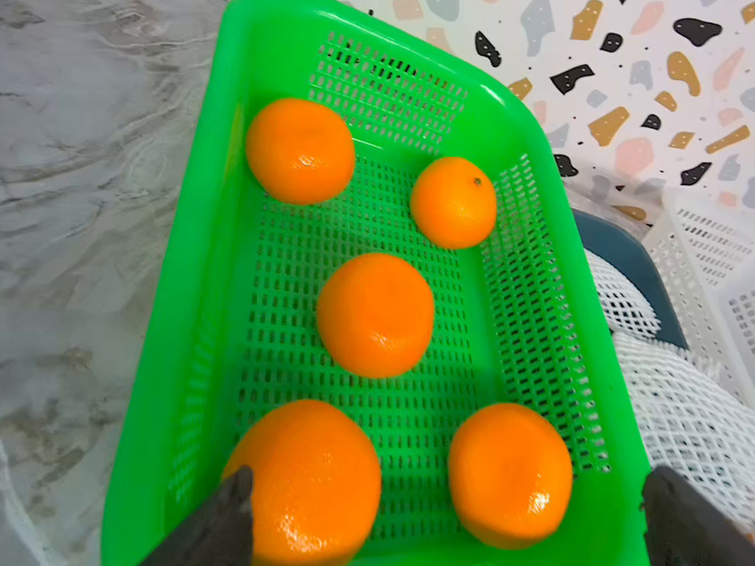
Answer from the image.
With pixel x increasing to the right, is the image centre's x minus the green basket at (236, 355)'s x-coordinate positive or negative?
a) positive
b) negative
a
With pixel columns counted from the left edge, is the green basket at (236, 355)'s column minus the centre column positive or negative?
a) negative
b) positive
a
